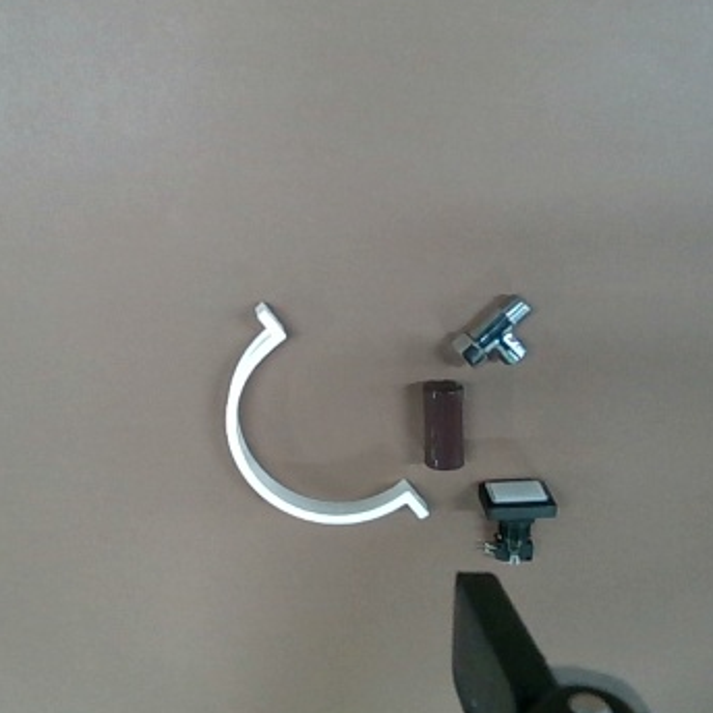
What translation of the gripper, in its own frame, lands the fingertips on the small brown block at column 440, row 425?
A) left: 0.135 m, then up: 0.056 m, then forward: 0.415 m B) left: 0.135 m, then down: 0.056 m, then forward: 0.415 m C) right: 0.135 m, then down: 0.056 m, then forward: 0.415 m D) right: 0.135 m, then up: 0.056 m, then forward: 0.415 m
C

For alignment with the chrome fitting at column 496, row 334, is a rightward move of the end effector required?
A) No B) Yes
B

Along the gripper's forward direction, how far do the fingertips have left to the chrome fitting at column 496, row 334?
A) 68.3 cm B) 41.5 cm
B

